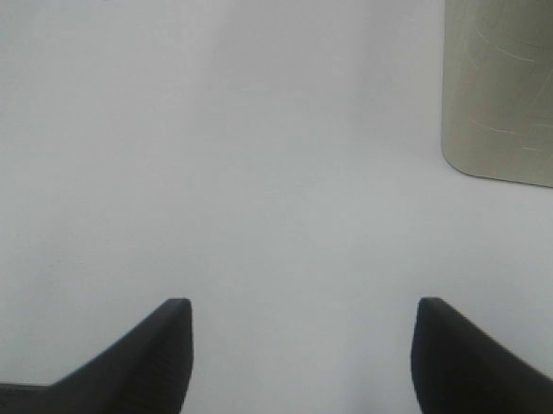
The arm's lateral step to align the jaws with the beige container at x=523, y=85 is 15 cm right.
The approach depth from the fingertips to the beige container is about 23 cm.
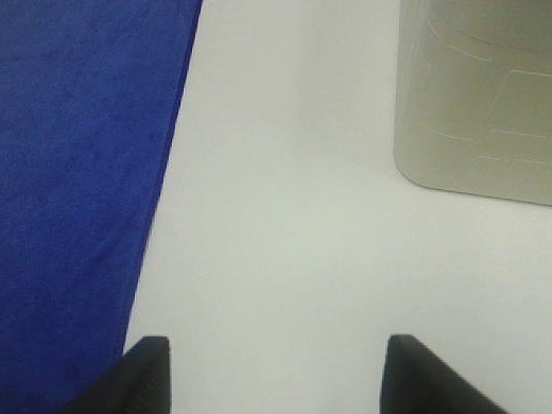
The arm's lateral step to align the jaws with the beige container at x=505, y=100 is 15 cm right.
The approach depth from the fingertips to the beige container is about 24 cm.
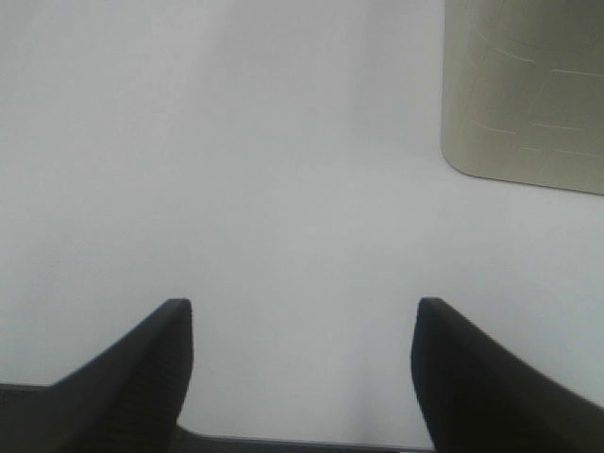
The arm's lateral step to align the jaws with the beige container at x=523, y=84 is 15 cm right.
The approach depth from the fingertips to the beige container is about 23 cm.
